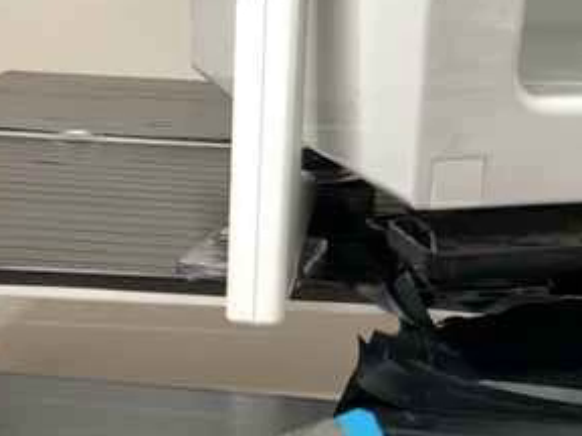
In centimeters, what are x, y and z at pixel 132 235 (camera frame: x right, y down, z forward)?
(-6.7, 0.8, 39.7)

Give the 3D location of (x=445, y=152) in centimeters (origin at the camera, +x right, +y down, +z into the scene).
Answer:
(4.7, -2.0, 27.9)

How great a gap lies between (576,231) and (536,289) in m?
0.034

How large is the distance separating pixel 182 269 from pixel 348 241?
69 mm

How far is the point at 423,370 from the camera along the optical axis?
284 mm

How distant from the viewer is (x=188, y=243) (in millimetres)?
385

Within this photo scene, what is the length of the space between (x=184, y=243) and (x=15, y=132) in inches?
9.42

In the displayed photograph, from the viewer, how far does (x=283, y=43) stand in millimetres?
295

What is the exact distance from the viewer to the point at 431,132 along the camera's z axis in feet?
0.906

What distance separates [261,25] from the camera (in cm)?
29.6

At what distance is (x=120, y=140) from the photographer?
0.569 metres

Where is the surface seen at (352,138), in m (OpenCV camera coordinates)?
(0.021, -0.027, 0.318)

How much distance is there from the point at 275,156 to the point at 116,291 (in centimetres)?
8.8

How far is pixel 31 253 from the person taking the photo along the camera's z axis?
1.216 ft

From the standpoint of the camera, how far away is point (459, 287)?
0.333 metres

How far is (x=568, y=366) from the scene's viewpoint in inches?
12.20

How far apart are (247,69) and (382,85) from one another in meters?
0.044
